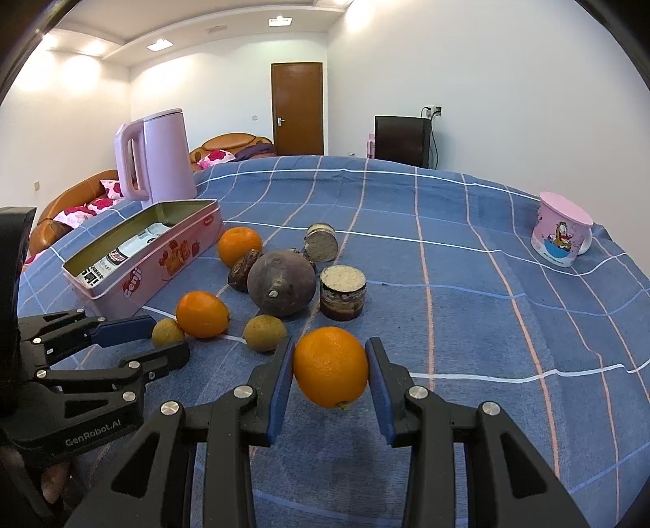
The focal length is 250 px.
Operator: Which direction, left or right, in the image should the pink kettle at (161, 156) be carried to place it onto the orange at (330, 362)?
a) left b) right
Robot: b) right
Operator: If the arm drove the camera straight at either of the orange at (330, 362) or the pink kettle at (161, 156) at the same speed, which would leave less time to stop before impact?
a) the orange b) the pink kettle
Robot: a) the orange
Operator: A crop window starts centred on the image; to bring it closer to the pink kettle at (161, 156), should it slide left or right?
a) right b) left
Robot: b) left
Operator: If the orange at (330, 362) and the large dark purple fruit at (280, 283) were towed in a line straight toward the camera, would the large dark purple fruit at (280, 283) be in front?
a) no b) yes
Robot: a) no
